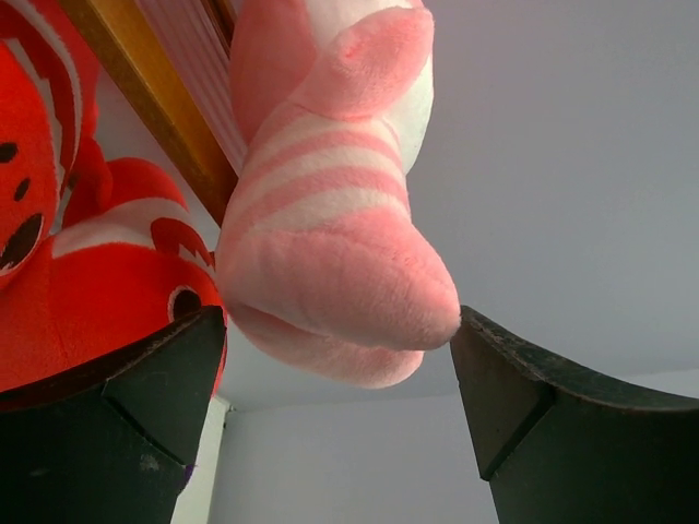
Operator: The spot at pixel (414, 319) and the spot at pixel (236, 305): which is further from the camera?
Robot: The spot at pixel (236, 305) is the more distant one.
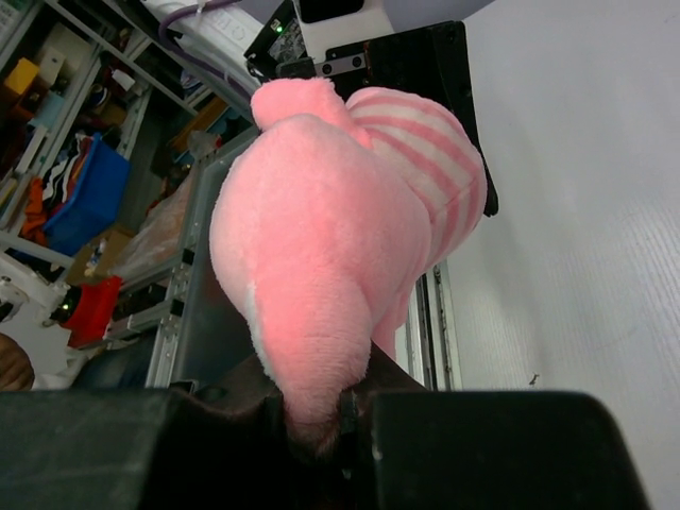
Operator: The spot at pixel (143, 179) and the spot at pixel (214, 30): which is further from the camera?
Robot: The spot at pixel (143, 179) is the more distant one.
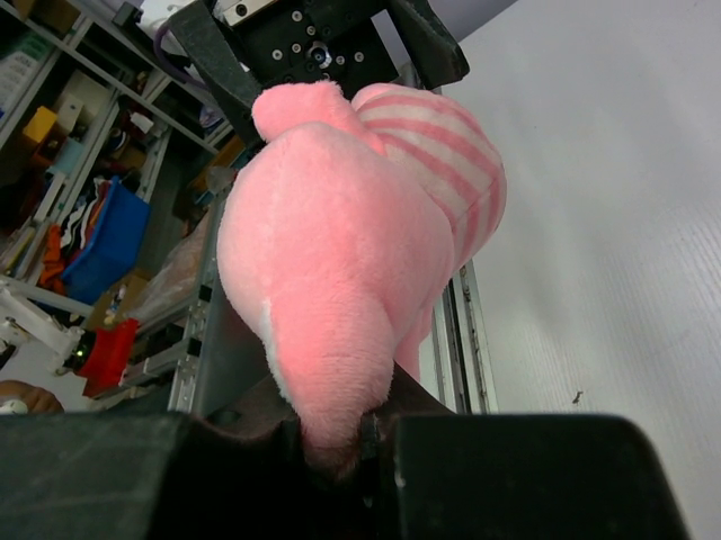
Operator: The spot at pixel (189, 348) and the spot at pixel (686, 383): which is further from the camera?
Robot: The spot at pixel (189, 348) is the more distant one.
